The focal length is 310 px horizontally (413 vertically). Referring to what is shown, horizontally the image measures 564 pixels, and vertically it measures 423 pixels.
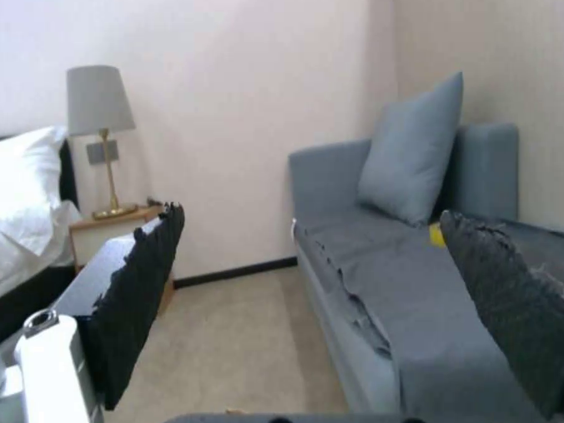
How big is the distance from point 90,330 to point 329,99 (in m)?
2.02

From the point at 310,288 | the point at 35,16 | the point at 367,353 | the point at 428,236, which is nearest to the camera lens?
the point at 367,353

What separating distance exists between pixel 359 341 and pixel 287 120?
1475 mm

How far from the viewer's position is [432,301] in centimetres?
69.6

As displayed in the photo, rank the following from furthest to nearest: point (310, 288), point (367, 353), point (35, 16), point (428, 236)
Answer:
1. point (35, 16)
2. point (310, 288)
3. point (428, 236)
4. point (367, 353)

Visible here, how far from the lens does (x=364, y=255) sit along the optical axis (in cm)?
100.8

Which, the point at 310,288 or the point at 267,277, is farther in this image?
the point at 267,277

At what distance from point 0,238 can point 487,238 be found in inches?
62.36

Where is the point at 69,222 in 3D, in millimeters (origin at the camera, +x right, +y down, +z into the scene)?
(-1177, 45, 1686)

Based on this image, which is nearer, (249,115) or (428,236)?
(428,236)

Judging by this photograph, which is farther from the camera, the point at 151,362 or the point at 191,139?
the point at 191,139

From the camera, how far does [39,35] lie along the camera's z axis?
1766 millimetres

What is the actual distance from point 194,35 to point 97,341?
2.02 metres

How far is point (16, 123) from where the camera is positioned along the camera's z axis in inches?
71.81

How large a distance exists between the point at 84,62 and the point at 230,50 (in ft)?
2.82

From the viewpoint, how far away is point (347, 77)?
77.47 inches

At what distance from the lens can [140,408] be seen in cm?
104.8

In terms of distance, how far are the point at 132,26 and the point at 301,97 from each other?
3.459 feet

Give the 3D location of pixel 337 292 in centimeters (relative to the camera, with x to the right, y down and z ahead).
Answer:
(15.2, 16.8, 83.2)

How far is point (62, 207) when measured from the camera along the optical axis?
1.68 m

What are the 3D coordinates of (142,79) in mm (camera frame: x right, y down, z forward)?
(-847, -603, 1853)

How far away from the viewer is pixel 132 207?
172.0 centimetres

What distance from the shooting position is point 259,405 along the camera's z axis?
990mm
